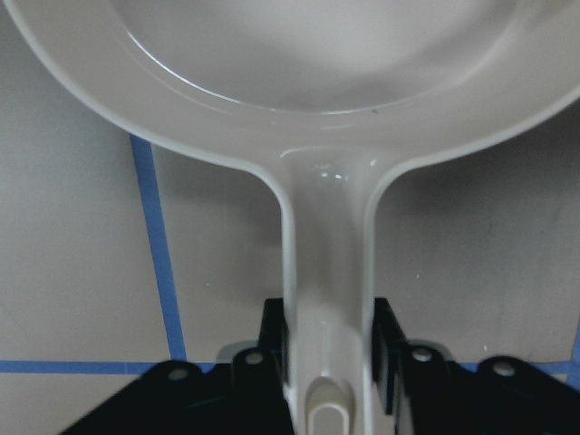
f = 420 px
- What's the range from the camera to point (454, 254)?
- 22.3 cm
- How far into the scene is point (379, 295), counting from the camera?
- 23.5 cm
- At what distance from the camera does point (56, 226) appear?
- 22.6 cm
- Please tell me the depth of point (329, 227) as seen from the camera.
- 14.8 cm
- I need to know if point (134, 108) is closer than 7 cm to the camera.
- No
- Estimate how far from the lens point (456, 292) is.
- 23.1 cm
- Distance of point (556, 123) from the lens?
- 19.7 cm
